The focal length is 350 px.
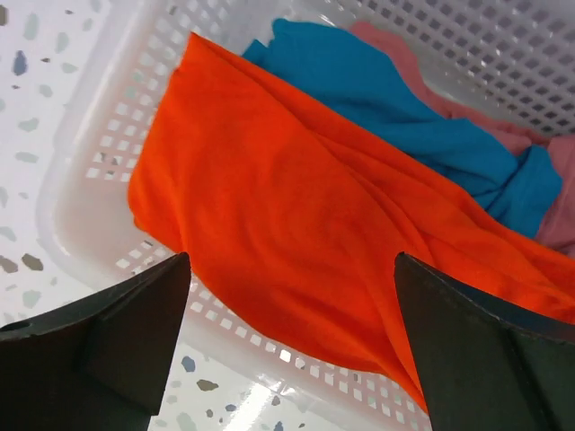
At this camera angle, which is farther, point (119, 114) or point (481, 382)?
point (119, 114)

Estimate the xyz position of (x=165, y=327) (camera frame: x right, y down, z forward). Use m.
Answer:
(-0.045, 0.037, 0.122)

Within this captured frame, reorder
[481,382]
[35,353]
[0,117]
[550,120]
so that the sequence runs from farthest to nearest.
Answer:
[0,117]
[550,120]
[481,382]
[35,353]

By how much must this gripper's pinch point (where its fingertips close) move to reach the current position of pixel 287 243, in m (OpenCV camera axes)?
(-0.003, -0.004, 0.063)

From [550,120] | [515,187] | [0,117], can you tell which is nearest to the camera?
[515,187]

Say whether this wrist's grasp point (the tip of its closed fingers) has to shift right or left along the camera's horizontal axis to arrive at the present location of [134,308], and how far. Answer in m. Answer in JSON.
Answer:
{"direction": "left", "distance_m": 0.044}

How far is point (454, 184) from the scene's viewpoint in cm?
20.8

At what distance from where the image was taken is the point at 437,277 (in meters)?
0.12

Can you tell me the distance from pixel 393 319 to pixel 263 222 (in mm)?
96

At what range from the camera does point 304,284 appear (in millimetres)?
220

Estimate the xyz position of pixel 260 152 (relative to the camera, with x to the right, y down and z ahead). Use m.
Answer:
(-0.019, -0.039, 0.200)

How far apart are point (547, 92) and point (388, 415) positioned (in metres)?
0.23

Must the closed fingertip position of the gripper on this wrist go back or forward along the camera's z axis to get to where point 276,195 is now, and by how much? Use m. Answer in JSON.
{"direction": "forward", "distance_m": 0.055}

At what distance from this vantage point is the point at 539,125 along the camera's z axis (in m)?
0.25

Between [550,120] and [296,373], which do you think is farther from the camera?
[550,120]

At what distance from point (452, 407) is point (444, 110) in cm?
21.5

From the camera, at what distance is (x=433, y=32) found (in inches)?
9.16

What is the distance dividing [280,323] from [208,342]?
0.04 meters

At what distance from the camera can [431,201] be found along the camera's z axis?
0.668ft

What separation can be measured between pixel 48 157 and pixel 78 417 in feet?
0.94

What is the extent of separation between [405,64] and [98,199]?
22.2cm

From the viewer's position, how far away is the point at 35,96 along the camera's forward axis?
0.29m

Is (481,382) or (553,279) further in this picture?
(553,279)

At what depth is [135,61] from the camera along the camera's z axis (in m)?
0.19

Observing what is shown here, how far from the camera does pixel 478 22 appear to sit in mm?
208

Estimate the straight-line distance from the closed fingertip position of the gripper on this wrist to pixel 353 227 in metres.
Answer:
0.07

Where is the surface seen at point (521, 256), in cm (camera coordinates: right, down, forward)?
(13.0, 2.0, 20.0)
